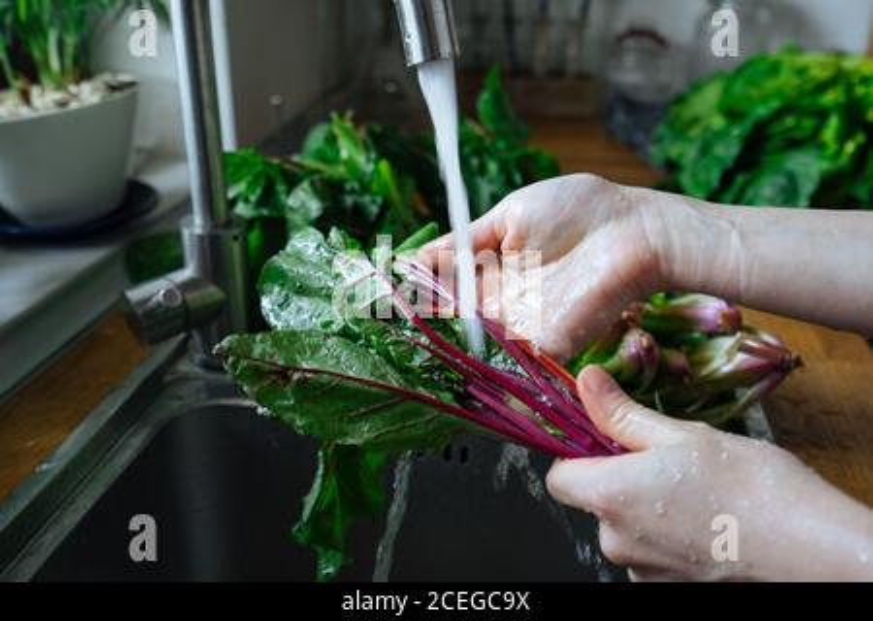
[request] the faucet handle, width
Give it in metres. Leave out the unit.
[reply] 0.040
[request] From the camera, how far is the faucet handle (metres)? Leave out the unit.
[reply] 0.911
